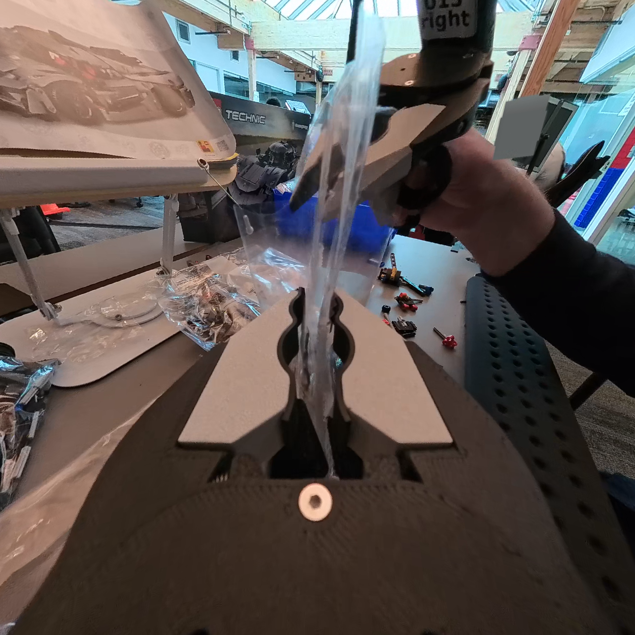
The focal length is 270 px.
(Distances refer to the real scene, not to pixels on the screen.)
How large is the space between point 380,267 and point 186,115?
399 millimetres

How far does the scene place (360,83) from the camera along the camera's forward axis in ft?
0.26

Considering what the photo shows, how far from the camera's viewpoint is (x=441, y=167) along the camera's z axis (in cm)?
17.8

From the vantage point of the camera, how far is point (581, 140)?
14.167 feet

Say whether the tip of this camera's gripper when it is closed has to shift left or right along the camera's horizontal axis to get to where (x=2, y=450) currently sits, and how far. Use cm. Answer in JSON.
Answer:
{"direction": "left", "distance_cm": 21.8}

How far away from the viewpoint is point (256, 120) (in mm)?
559

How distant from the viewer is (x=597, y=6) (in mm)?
4454

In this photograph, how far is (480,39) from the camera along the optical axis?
0.571 ft

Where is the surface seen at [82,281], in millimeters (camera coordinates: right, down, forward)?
(-353, -54, 401)

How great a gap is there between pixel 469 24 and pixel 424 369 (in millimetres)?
227

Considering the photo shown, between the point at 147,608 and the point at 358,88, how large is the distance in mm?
122

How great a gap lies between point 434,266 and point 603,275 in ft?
1.17

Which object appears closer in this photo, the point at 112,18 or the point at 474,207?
the point at 474,207

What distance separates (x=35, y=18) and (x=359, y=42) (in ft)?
1.13

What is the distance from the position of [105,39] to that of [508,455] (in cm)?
46.2

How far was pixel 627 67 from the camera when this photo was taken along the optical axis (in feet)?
13.57

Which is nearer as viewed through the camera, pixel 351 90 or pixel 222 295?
pixel 351 90

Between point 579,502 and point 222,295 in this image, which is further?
point 222,295

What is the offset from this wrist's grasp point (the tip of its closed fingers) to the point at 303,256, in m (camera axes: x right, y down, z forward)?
(-0.029, -0.106, 0.374)

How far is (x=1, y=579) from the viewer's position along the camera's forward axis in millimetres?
141

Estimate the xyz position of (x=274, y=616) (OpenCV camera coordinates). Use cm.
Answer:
(-0.6, 4.2, 3.7)

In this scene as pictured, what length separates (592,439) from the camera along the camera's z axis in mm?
1115

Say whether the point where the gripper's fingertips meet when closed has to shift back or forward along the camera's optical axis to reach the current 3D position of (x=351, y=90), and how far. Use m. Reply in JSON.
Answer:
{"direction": "back", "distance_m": 0.067}

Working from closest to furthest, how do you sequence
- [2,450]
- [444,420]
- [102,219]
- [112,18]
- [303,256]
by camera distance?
1. [444,420]
2. [2,450]
3. [112,18]
4. [303,256]
5. [102,219]

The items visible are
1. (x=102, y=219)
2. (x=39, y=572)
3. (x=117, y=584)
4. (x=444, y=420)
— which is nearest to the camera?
(x=117, y=584)

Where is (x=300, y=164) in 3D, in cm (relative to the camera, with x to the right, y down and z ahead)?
(-3.1, -28.1, 49.0)

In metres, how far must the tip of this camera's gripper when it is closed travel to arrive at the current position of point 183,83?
0.35
